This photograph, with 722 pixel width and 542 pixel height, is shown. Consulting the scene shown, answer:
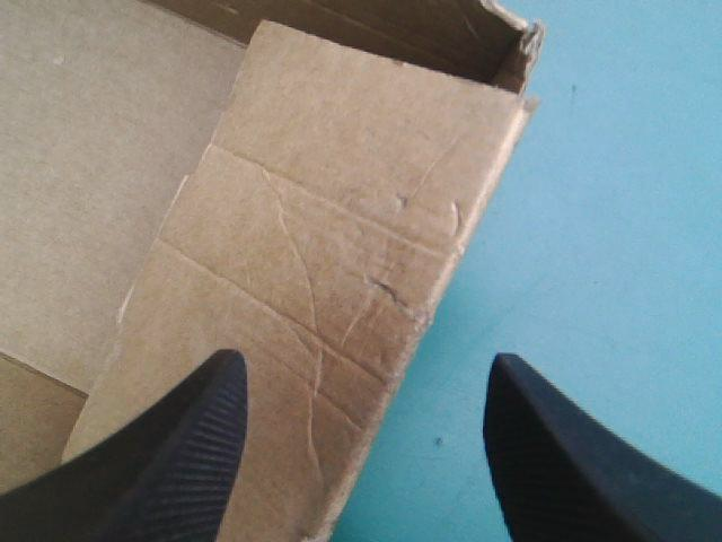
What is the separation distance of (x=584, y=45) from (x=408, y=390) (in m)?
0.173

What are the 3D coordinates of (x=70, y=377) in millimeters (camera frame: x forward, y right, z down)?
(256, -132, 61)

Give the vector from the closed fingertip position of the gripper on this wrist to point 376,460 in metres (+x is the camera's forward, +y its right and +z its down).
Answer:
(0.132, 0.006, 0.066)

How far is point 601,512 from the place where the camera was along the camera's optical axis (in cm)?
6.9

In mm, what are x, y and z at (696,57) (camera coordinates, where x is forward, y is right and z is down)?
(248, 148, -83)

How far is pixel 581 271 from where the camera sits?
0.817 ft

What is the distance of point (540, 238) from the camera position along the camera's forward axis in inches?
9.86

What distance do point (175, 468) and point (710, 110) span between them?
262 millimetres

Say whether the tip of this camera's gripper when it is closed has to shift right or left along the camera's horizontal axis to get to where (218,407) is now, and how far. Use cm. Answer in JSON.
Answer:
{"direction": "left", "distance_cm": 2.7}

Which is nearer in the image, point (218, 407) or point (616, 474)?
point (616, 474)

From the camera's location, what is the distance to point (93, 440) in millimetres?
189

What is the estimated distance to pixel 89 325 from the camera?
25.5cm

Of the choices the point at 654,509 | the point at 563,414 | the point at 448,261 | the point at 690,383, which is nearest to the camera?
the point at 654,509

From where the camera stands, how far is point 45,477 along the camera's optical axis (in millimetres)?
73

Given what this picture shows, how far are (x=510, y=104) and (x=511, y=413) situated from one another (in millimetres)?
79

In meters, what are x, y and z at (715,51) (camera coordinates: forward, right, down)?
(0.248, 0.157, -0.085)

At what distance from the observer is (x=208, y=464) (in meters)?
0.097

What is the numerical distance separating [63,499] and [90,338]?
0.208m

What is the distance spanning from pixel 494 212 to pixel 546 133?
0.042 metres

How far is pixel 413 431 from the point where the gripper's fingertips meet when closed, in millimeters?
143

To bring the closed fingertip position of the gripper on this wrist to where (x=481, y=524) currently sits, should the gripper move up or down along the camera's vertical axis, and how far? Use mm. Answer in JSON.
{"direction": "down", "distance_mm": 93}

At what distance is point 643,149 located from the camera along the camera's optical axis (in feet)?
0.815

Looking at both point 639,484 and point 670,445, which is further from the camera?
point 670,445

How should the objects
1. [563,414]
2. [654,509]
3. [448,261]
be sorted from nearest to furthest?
[654,509]
[563,414]
[448,261]

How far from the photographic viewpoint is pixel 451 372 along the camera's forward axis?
0.252 m

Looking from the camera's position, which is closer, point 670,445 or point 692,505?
point 692,505

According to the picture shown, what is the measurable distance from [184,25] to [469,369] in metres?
0.201
